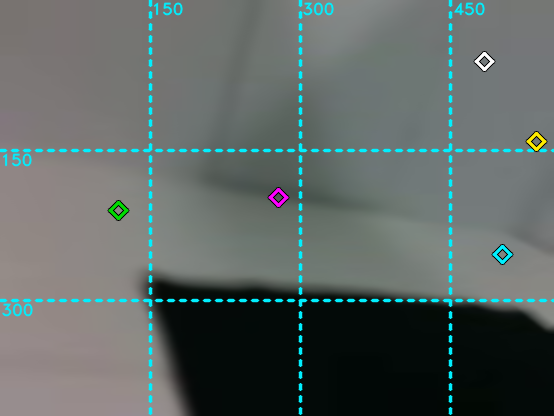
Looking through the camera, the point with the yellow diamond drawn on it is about 1191 mm away.
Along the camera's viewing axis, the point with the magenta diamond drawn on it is 1027 mm out.
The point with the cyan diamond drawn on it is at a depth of 1038 mm.
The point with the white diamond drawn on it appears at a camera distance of 1080 mm.
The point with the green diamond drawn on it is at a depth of 705 mm.
